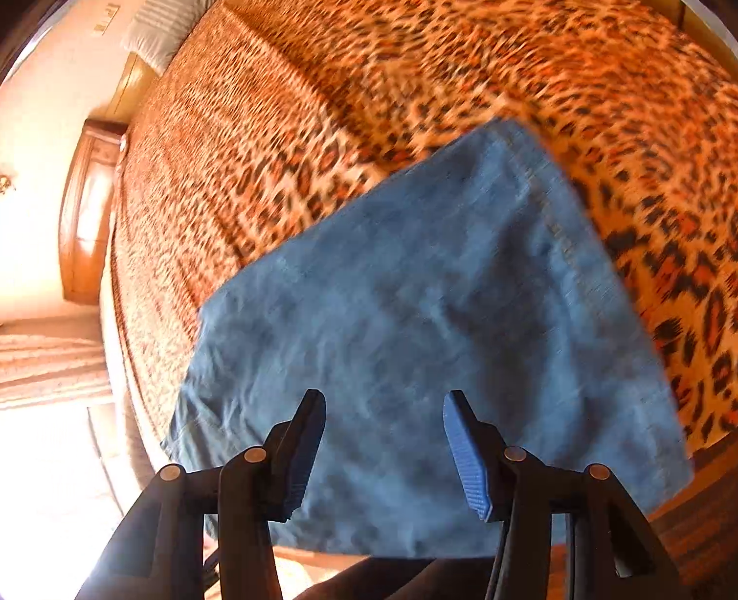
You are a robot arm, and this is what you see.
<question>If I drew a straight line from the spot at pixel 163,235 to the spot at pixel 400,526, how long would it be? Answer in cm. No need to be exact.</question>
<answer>51 cm</answer>
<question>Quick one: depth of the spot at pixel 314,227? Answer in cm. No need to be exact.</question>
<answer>19 cm</answer>
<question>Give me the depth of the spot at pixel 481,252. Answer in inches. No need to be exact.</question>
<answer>6 in</answer>
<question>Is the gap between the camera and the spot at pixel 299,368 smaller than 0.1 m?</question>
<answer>No</answer>
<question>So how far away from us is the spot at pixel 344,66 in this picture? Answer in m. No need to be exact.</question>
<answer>0.20 m</answer>
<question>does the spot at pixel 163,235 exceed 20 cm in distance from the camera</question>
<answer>Yes</answer>
